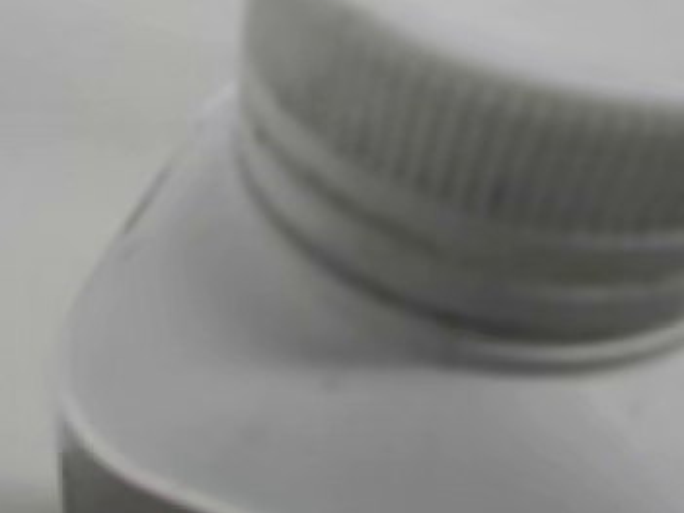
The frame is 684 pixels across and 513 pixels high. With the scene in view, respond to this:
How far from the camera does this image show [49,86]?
0.782ft

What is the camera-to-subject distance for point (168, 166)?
22.2 cm

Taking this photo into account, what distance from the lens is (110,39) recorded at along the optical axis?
0.258m

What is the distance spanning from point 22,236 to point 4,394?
4.1 cm

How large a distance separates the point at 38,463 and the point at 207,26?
150 millimetres

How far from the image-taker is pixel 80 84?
0.241 metres

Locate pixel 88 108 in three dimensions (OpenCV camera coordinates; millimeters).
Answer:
(-62, -36, 234)

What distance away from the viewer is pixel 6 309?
7.23 inches

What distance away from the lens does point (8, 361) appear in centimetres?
17.5

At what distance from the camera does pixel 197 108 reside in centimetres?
24.1

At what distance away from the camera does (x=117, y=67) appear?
250 millimetres

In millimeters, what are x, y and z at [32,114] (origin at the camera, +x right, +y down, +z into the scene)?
(-75, -34, 229)

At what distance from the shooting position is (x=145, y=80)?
247 millimetres

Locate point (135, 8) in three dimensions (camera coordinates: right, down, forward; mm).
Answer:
(-59, -71, 273)
